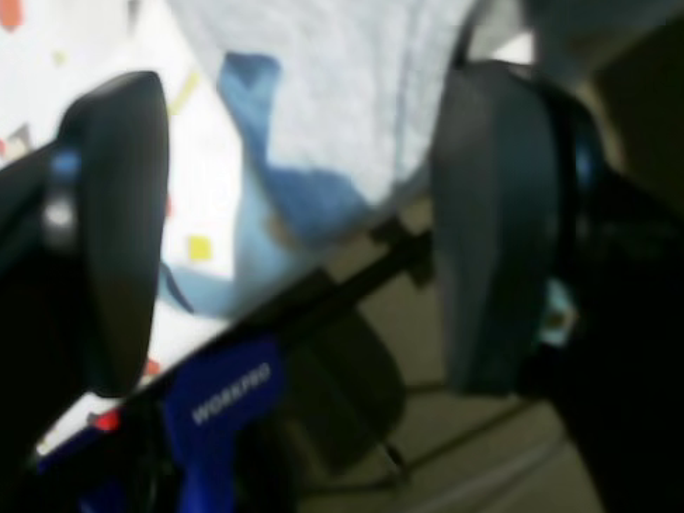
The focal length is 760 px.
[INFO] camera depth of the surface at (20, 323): 8 cm.
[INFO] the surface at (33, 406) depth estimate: 9 cm.
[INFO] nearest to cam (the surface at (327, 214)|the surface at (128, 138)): The surface at (128, 138).
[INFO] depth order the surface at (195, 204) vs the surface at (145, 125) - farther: The surface at (195, 204).
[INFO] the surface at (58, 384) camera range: 9 cm.
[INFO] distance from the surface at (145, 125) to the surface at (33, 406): 4 cm.
